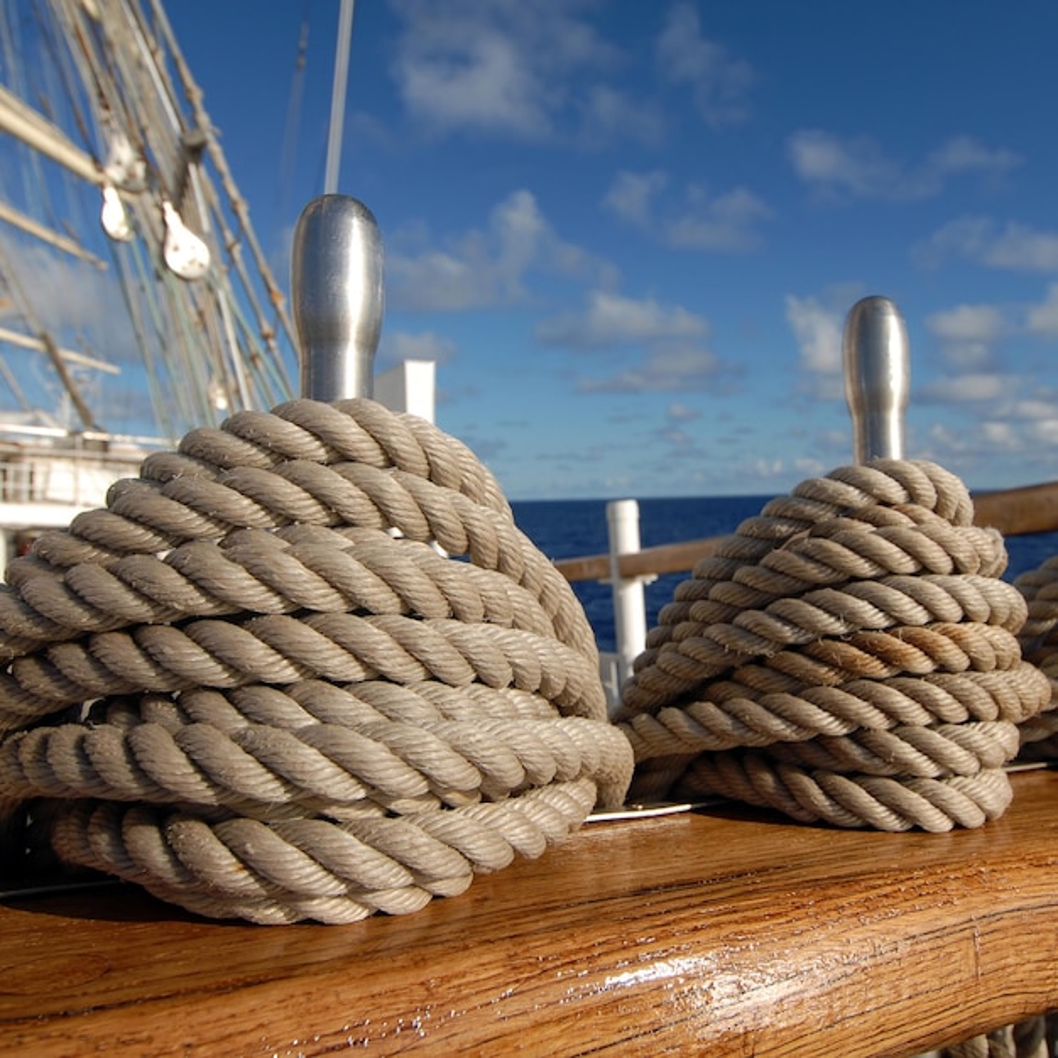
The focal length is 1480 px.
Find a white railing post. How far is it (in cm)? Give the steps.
Location: (626, 585)
Edge pixels: (622, 501), (629, 675)
Size in the image = √((629 − 622)² + (675 − 501)²) = 174 px
True size ≈ 33.8 cm
Depth = focal length × true size ÷ size in the image = 1480 × 33.8 ÷ 174 = 287.5 cm
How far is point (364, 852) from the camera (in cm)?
76.1
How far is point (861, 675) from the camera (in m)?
0.929
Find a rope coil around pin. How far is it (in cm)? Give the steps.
Location: (840, 659)
Edge pixels: (631, 737), (1019, 595)
Size in the image = √((1019 − 631)² + (737 − 595)²) = 413 px
True size ≈ 26.3 cm
Depth = focal length × true size ÷ size in the image = 1480 × 26.3 ÷ 413 = 94.2 cm
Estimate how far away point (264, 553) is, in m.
0.770
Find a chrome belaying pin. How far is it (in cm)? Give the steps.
Location: (337, 296)
Edge pixels: (337, 195), (338, 399)
Size in the image = √((338 − 337)² + (399 − 195)²) = 204 px
True size ≈ 11.8 cm
Depth = focal length × true size ÷ size in the image = 1480 × 11.8 ÷ 204 = 85.6 cm
